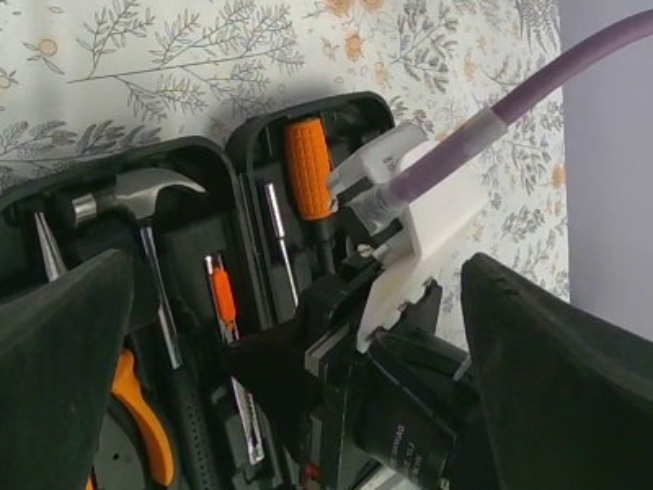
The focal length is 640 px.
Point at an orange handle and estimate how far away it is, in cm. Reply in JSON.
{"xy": [302, 136], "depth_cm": 38.7}
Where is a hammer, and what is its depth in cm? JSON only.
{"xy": [133, 196], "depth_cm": 30.4}
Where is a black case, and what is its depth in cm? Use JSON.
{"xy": [224, 221], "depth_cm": 34.2}
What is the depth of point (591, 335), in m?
0.092
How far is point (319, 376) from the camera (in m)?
0.233
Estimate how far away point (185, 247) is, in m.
0.325
